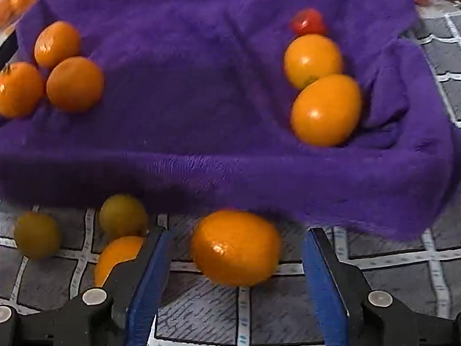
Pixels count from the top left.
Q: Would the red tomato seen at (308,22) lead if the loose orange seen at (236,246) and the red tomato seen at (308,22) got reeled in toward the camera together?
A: no
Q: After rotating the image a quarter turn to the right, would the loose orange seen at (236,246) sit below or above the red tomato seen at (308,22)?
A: above
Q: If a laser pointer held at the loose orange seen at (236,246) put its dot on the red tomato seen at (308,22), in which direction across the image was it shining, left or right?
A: right
